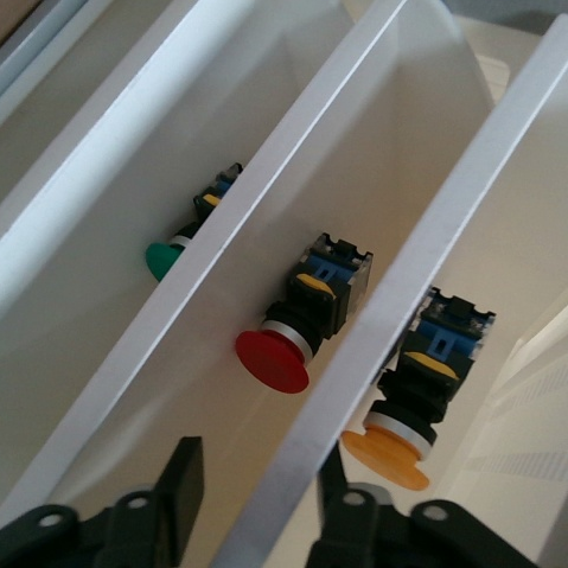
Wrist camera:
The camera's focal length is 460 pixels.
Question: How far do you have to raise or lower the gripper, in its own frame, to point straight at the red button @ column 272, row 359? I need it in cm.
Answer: 2.5 up

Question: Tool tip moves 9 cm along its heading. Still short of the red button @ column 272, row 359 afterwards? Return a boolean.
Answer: false

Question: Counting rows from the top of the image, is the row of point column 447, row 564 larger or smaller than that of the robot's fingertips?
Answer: larger

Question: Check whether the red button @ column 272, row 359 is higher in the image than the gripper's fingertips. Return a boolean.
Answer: true

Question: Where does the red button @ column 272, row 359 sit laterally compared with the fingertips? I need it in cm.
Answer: 0.3 to the right

